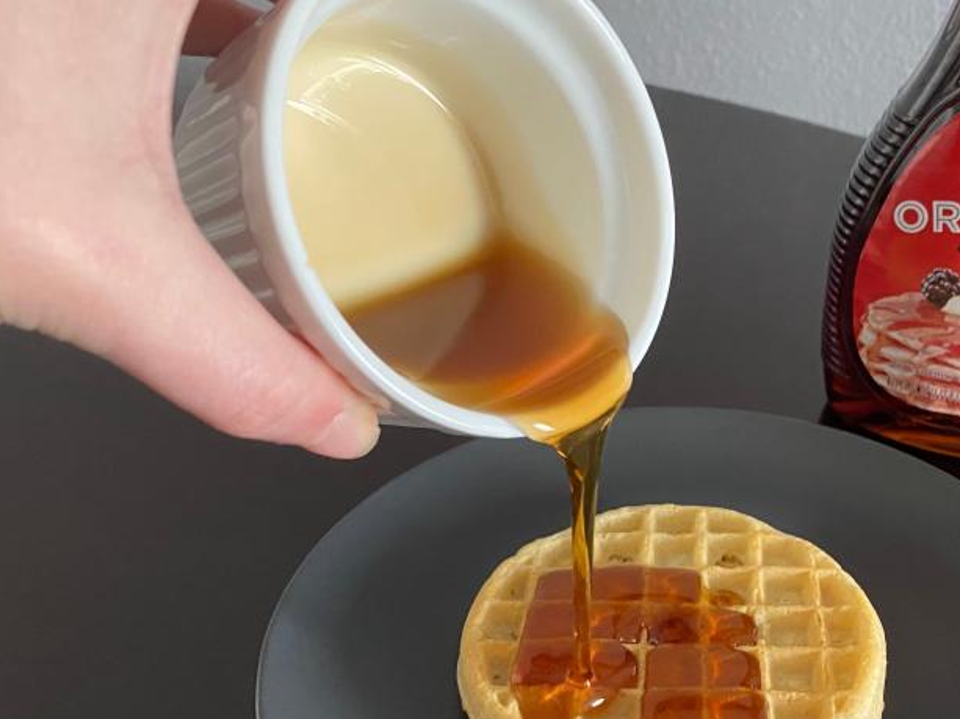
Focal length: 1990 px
Q1. How far does the round waffle lie from the point of view of this shot?
A1. roughly 18.5 inches

Q2. How do the spot at pixel x=849, y=517 and the white ramekin compare, which is closer to the camera?
A2. the white ramekin

Q3. So how much further back is the spot at pixel x=841, y=606 than the spot at pixel x=263, y=296, then?
A3. roughly 4.3 inches

Q4. From this vantage point, how far off is the spot at pixel x=901, y=633?
A4. roughly 19.1 inches

